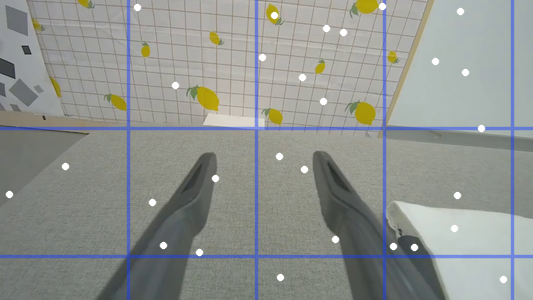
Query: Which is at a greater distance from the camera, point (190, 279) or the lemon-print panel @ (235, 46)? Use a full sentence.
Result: Looking at point (190, 279) and the lemon-print panel @ (235, 46), the one further back is the lemon-print panel @ (235, 46).
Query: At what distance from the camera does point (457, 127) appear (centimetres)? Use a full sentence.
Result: Point (457, 127) appears at a camera distance of 119.2 cm.
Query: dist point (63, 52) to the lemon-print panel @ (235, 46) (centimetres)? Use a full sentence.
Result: A straight line from point (63, 52) to the lemon-print panel @ (235, 46) would be 60.1 cm long.
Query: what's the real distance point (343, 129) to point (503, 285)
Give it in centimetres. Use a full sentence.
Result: Measured point to point, point (343, 129) and point (503, 285) are 78.5 cm apart.
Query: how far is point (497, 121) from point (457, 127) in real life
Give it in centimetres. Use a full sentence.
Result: The segment joining point (457, 127) and point (497, 121) has a length of 19.5 cm.
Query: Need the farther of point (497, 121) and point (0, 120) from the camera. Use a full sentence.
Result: In terms of distance to the camera, between point (497, 121) and point (0, 120) the larger belongs to point (497, 121).
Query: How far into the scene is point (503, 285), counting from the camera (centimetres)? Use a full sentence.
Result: In this image, the depth of point (503, 285) is roughly 20.8 cm.
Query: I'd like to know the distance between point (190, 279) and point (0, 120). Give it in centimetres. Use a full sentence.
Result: From point (190, 279) to point (0, 120) it is 130.9 cm.
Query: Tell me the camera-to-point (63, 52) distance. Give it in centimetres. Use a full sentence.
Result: Point (63, 52) has a depth from the camera of 78.7 cm.
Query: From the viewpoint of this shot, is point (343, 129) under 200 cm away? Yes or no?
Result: Yes.
